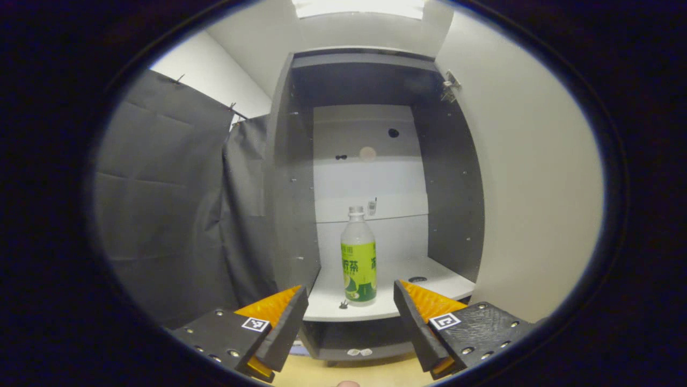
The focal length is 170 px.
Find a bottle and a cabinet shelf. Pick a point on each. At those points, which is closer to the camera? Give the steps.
Bottle: pixel (358, 257), depth ≈ 26.9 cm
Cabinet shelf: pixel (429, 274), depth ≈ 35.8 cm
Comparison: 26.9 < 35.8
Answer: bottle
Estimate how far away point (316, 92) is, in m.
0.426
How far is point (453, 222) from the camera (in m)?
0.359
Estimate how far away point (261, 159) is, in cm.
91.4
